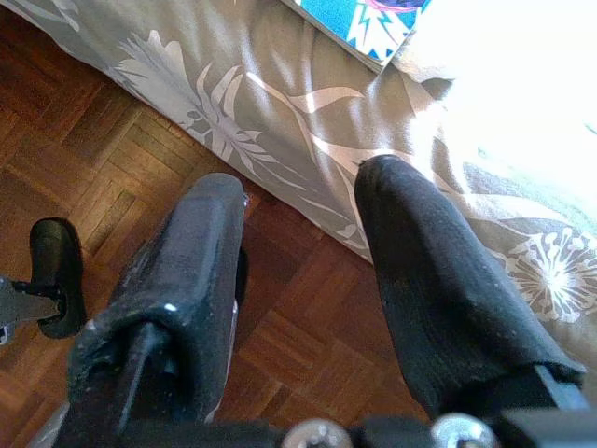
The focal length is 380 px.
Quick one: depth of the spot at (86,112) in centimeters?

64.4 centimetres.

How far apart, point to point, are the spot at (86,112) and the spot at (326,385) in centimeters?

65.4 centimetres.

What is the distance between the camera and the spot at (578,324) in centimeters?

28.6 centimetres.

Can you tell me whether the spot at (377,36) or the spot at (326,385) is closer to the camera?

The spot at (377,36).

